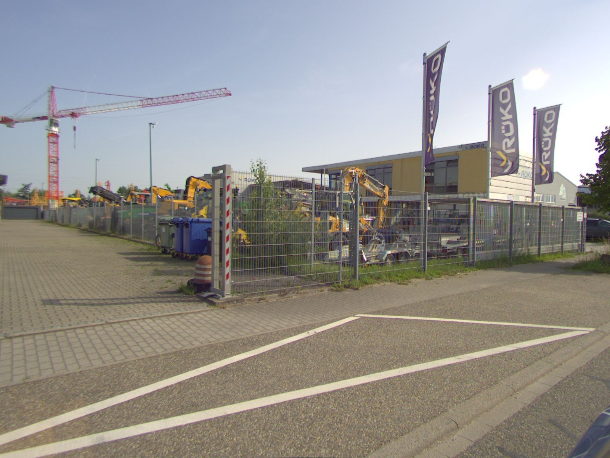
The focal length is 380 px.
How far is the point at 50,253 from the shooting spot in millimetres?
13325

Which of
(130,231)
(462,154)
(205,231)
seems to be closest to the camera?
(205,231)

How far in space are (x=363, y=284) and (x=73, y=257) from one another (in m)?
9.64

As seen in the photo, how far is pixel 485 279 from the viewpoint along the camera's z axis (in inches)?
360

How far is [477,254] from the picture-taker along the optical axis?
1152cm

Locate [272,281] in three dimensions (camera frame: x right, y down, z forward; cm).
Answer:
(-71, 109, 828)

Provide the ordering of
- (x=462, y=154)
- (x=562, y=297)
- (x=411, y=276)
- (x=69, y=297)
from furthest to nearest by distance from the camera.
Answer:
(x=462, y=154) > (x=411, y=276) > (x=562, y=297) > (x=69, y=297)

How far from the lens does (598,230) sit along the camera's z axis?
2677cm

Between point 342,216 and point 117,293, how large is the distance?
14.7 feet

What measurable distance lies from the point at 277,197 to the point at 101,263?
5.33m

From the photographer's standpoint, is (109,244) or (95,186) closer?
(109,244)

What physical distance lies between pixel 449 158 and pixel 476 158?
2492mm

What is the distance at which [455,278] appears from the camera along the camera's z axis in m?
9.24

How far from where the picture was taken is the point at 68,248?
15.6 m

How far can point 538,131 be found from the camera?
15613mm

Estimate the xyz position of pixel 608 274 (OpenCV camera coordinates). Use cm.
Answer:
(866, 123, 1068)

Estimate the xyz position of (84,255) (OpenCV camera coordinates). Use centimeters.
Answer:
(-760, 87, 1315)

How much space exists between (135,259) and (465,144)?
98.1 feet

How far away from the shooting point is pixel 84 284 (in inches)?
300

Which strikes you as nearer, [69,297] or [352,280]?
[69,297]

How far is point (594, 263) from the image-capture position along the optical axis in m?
11.5

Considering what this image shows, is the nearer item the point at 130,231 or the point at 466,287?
the point at 466,287

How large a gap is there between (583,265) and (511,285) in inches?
216
